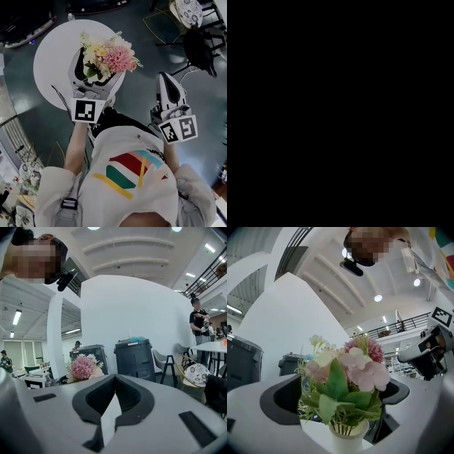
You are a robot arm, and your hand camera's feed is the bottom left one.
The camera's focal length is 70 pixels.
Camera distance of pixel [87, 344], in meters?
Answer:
about 1.853 meters
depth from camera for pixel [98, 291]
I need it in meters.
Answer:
about 1.857 meters
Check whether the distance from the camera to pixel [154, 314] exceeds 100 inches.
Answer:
nope
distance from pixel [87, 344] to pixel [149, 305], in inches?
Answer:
about 79.8 inches
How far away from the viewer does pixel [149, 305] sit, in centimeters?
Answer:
about 156.3 centimeters
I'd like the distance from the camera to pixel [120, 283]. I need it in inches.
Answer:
about 68.3 inches
